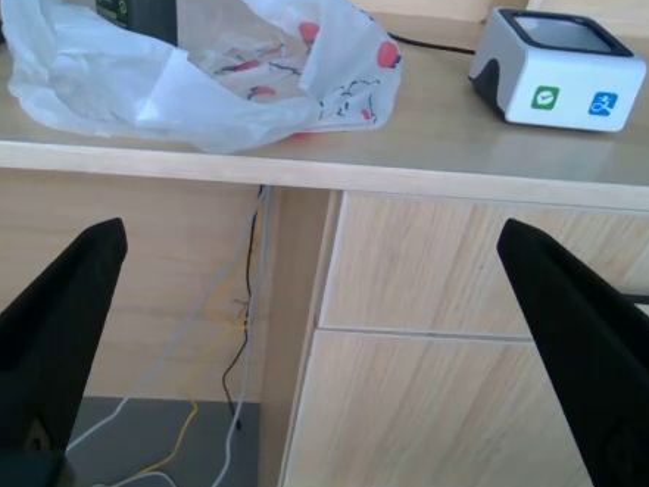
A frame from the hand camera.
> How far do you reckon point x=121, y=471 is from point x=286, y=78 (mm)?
Point x=121, y=471 and point x=286, y=78 sit about 1034 millimetres from each other.
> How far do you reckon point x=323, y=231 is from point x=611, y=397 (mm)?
Point x=323, y=231 and point x=611, y=397 sit about 259 millimetres from each other.
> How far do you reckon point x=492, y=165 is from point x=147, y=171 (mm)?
Point x=492, y=165 and point x=147, y=171 sit about 226 millimetres from each other.
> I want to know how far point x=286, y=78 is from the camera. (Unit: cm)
Seen from the camera, point x=286, y=78 lies at a depth of 33.8 centimetres.
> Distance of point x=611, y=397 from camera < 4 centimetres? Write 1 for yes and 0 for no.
0
